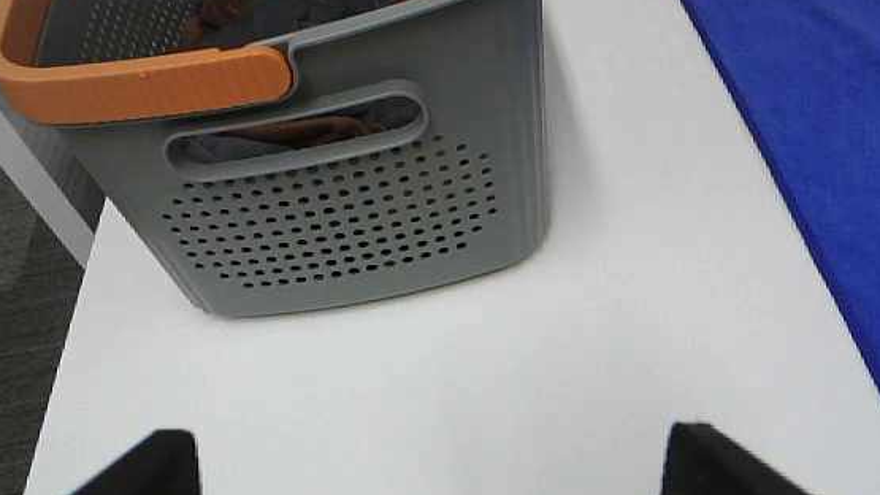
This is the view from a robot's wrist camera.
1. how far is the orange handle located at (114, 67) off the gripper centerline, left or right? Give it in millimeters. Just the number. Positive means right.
-125
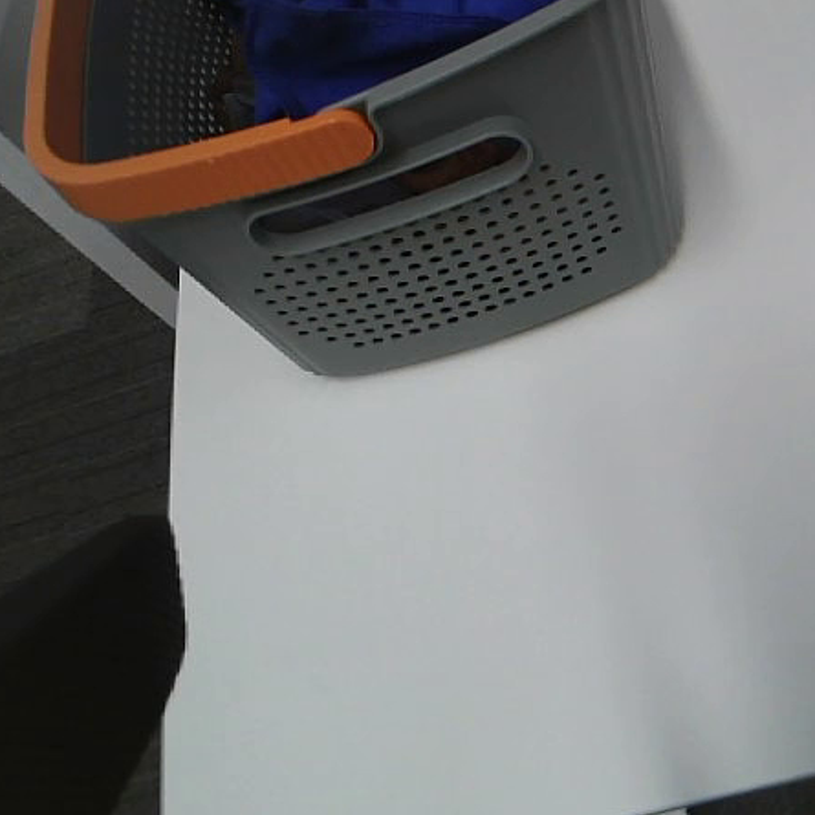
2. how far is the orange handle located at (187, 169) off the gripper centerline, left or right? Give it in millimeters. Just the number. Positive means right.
-121
